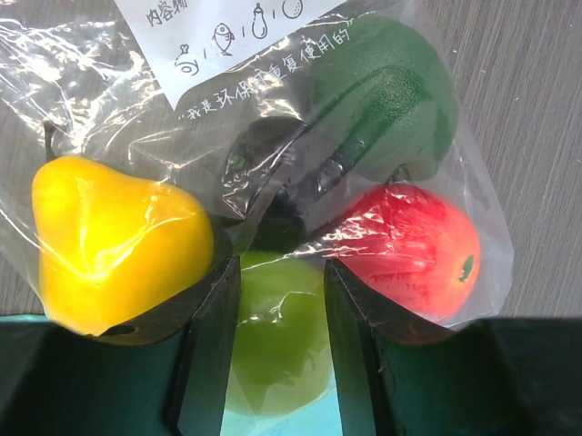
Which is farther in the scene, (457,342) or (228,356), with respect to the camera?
(228,356)

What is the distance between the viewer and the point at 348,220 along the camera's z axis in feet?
0.548

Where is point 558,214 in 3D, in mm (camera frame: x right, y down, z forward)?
(219, -6, 284)

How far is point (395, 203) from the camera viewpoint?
0.169 metres

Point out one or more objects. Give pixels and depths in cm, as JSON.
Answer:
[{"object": "fake food", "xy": [114, 241], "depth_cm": 12.8}]

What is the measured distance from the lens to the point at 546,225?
0.281 m

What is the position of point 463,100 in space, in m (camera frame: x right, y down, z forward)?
(0.120, -0.083, 0.241)

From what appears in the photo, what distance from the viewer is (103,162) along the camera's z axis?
0.182m

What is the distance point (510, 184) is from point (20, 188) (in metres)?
0.311

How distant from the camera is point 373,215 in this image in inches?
6.59

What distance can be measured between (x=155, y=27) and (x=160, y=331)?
0.539ft

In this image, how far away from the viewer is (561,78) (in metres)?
0.263

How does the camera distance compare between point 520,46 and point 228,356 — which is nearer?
point 228,356

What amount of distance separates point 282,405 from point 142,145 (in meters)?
0.144

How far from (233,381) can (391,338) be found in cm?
10.0

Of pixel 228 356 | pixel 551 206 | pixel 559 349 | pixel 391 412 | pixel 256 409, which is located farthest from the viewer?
pixel 551 206

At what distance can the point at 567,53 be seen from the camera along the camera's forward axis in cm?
26.1

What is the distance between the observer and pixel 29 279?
18.0 cm
